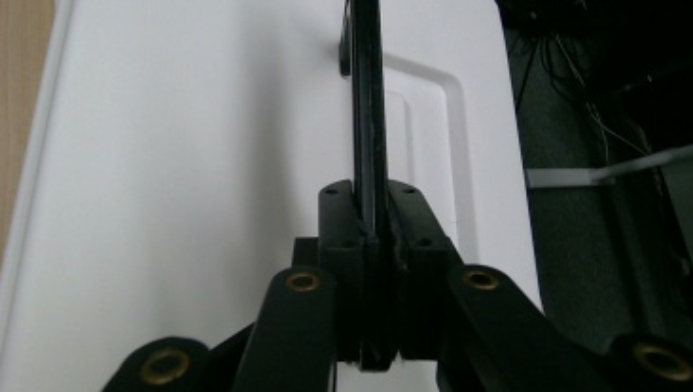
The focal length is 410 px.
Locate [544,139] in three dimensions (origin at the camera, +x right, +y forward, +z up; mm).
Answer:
(718, 1513, 207)

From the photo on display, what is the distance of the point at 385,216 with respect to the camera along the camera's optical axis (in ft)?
0.309

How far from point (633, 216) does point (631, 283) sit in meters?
0.269

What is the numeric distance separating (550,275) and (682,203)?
47.5cm

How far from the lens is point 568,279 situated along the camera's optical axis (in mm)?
1423

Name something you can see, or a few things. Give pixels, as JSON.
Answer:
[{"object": "lid", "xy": [197, 148]}, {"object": "handle", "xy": [364, 91]}]

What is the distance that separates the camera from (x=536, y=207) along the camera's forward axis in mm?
1412

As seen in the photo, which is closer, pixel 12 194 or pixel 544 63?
pixel 12 194

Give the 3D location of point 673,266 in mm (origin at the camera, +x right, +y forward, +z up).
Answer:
(1347, 1743, -289)

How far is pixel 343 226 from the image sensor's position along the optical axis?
0.088 meters

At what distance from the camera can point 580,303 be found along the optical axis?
4.678 feet

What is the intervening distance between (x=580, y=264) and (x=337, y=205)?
1.610 metres

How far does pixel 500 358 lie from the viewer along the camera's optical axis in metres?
0.056

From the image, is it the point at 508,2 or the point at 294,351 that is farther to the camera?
the point at 508,2

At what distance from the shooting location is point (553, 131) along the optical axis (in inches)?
60.94

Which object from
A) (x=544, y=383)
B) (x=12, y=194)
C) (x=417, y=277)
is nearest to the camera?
(x=544, y=383)

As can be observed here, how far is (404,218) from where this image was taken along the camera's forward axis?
0.292 ft

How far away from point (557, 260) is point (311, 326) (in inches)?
60.68
